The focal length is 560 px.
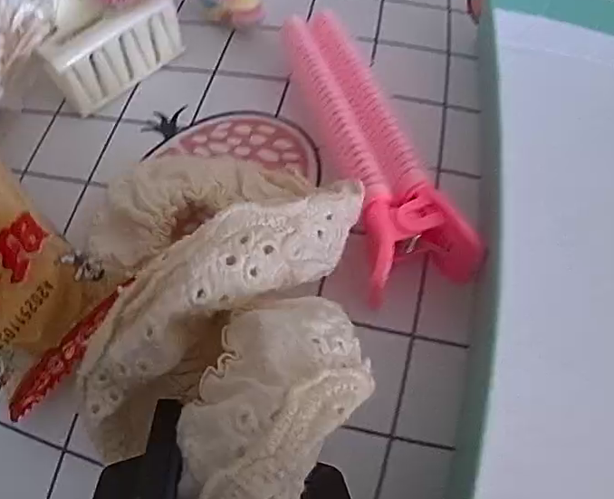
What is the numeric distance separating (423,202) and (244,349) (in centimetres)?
7.2

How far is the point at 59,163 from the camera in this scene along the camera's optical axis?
0.191m

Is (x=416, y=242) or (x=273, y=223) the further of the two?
(x=416, y=242)

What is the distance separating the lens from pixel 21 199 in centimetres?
14.7

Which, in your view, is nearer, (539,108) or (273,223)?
(273,223)

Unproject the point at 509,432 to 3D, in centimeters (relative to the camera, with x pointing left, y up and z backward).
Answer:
(-5.7, -4.9, -14.1)

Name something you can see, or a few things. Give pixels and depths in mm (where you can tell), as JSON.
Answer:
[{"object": "white brush", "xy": [112, 56], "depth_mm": 186}, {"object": "pink hair clip", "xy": [368, 138], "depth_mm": 163}, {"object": "cream lace cloth", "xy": [230, 284]}]

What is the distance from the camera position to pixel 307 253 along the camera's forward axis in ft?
0.382

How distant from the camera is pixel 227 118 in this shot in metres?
0.197

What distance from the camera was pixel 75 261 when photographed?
141 millimetres

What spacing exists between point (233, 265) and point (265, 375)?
0.076ft

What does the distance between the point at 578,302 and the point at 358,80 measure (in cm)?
9.7

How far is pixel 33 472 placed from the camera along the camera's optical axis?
13.9 centimetres

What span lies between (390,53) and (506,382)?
0.131 metres

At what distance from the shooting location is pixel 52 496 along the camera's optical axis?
136 mm

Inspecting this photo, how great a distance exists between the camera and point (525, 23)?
19.9cm

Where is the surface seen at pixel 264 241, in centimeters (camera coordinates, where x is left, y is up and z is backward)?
(0.8, 0.2, -11.0)
